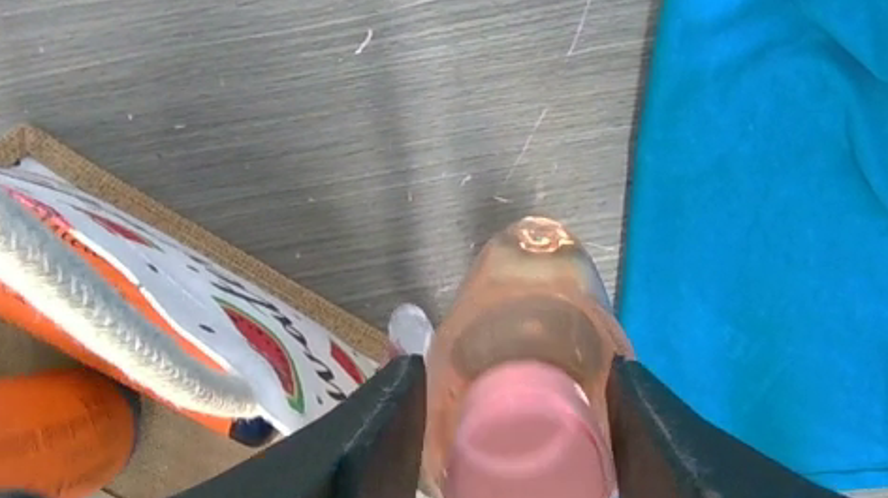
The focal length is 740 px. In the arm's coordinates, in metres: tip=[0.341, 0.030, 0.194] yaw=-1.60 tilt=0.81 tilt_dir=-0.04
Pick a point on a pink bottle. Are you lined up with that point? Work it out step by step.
Pink bottle: at (529, 339)
Where the gripper would land, going straight down: (515, 375)
Error right in the image ≈ 0.003 m
Error up in the image ≈ 0.004 m
Image right, in the arm's axes = (cos(yaw), sin(yaw)) = (cos(-1.60), sin(-1.60)) = (-0.029, -1.000)
Image up, in the arm's axes = (-sin(yaw), cos(yaw)) = (1.000, -0.029)
Move = error right * image right + error up * image up = 0.003 * (-0.029, -1.000) + 0.004 * (1.000, -0.029) = (0.004, -0.003) m
Goal = tip + move = (0.341, 0.030) + (0.004, -0.003) = (0.345, 0.027) m
Distance to move = sqrt(0.004^2 + (-0.003)^2) = 0.005 m
Lined up (within 0.02 m)? 0.005 < 0.02, so yes
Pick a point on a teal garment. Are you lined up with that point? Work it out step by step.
Teal garment: at (881, 277)
Where the gripper would land, going straight down: (515, 375)
Error right in the image ≈ 0.160 m
Error up in the image ≈ 0.011 m
Image right, in the arm's axes = (cos(yaw), sin(yaw)) = (cos(-1.60), sin(-1.60)) = (-0.029, -1.000)
Image up, in the arm's axes = (-sin(yaw), cos(yaw)) = (1.000, -0.029)
Move = error right * image right + error up * image up = 0.160 * (-0.029, -1.000) + 0.011 * (1.000, -0.029) = (0.006, -0.160) m
Goal = tip + move = (0.341, 0.030) + (0.006, -0.160) = (0.347, -0.130) m
Distance to move = sqrt(0.006^2 + (-0.160)^2) = 0.160 m
Lined up (within 0.02 m)? 0.160 >= 0.02, so no
